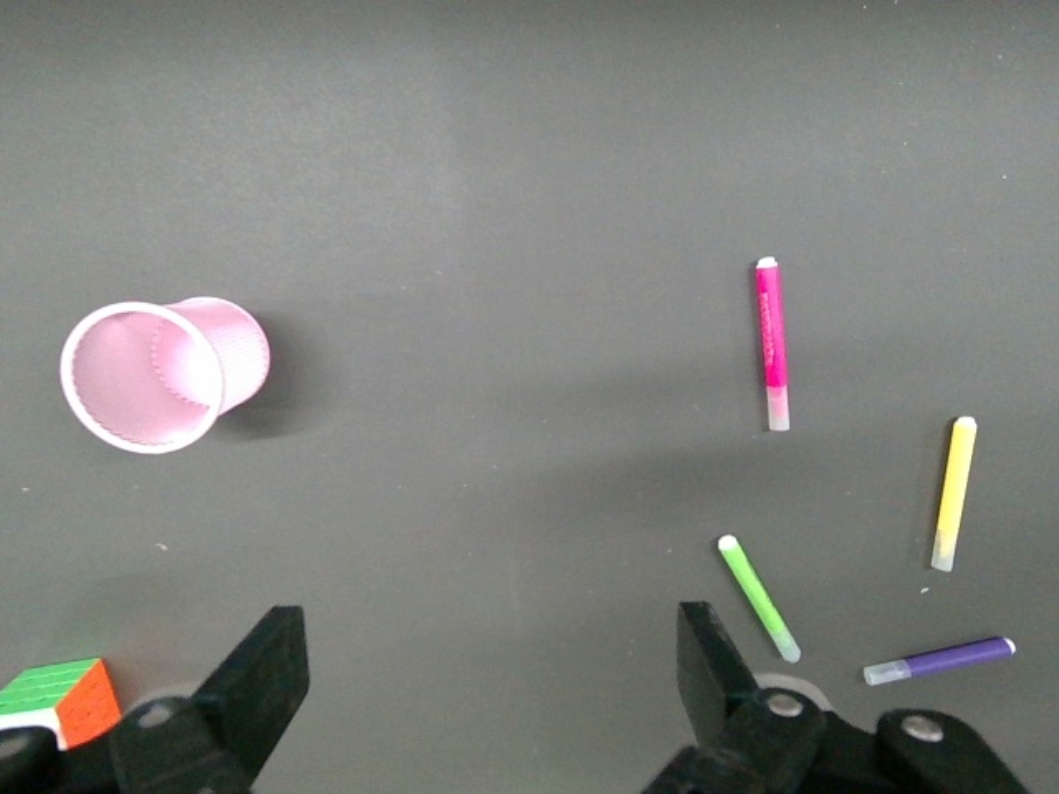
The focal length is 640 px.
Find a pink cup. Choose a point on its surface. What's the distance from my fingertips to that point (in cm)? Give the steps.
Where the fingertips would meet: pixel (494, 646), depth ≈ 16.4 cm
Pink cup: pixel (149, 373), depth ≈ 44.3 cm
Forward = object depth − fingertip depth = 44.3 − 16.4 = 27.9 cm
Right of the fingertips ≈ -25.7 cm
Down from the fingertips ≈ -8.4 cm
Straight-line distance = √(forward² + right² + down²) = √(27.9² + (-25.7)² + (-8.4)²) = 38.9 cm
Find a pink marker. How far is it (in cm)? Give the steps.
Position in the image: (770, 285)
Edge pixels: (766, 257), (781, 430)
Apparent size = √((781 − 766)² + (430 − 257)²) = 174 px
Actual size ≈ 13.5 cm
Distance from the camera = focal length × actual size / apparent size = 640 × 13.5 / 174 = 49.7 cm
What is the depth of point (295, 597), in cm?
51.6
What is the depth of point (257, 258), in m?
0.45
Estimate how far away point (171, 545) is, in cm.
49.8
